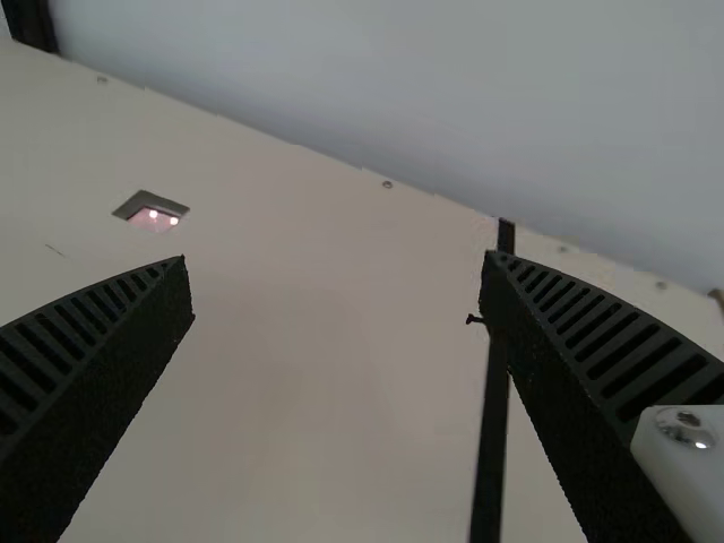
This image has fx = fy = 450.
The spot at (631,52) sits 49.6 centimeters from the camera.
Along the camera's viewing axis, the spot at (541,285) is 9.9 centimeters out.
From the look of it, the spot at (689,19) is 46.4 centimeters from the camera.
Between the spot at (291,371) and the spot at (75,76), the distance is 55.6 centimeters.
The camera is separated from the spot at (291,371) by 38.8 centimeters.
The estimated depth of the spot at (75,76) from the camera is 62.5 centimeters.
In camera coordinates, the spot at (373,405) has a depth of 38.4 centimeters.
The spot at (285,82) has a depth from the camera of 62.4 centimeters.
